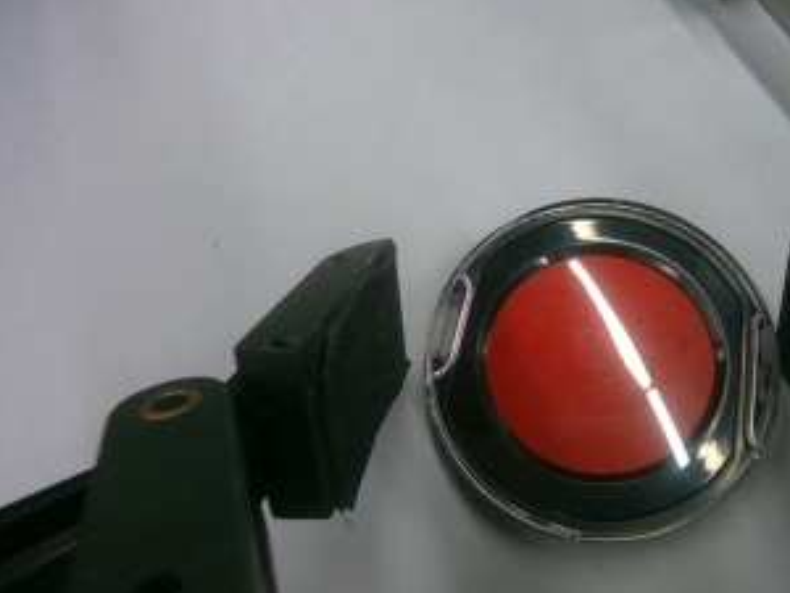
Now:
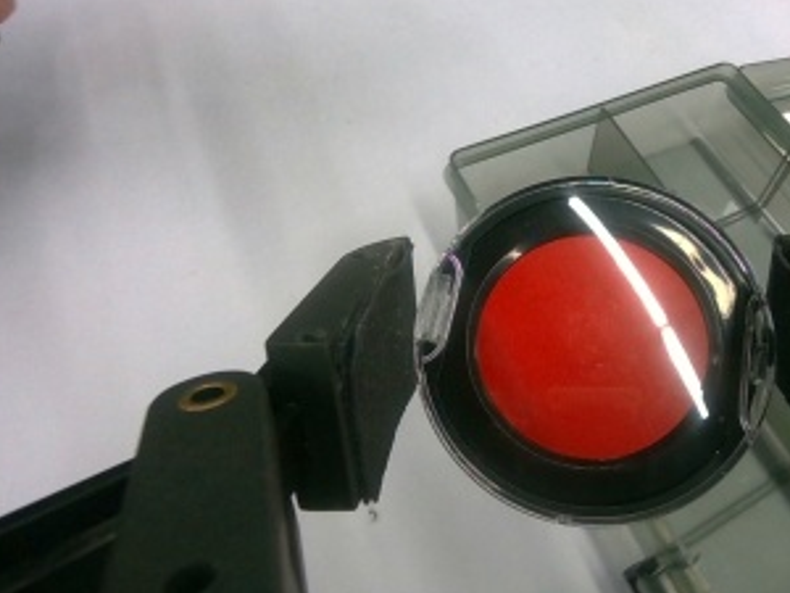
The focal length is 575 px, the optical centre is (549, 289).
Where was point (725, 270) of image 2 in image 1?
moved
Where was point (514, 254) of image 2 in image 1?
moved
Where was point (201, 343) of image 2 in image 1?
[313, 30]
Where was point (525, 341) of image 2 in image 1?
moved
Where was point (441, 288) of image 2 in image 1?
moved
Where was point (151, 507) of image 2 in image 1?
on the gripper
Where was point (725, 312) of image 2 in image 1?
moved
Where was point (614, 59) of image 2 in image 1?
out of view
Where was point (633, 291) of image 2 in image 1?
moved
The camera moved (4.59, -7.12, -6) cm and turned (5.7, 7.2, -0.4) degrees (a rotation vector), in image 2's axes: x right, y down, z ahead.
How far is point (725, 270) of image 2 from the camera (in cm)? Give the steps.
Same point in image 1: it moved, so can't triangulate
Estimated depth ≈ 9.0 cm
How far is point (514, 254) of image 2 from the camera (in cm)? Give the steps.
Same point in image 1: it moved, so can't triangulate
Estimated depth ≈ 9.2 cm
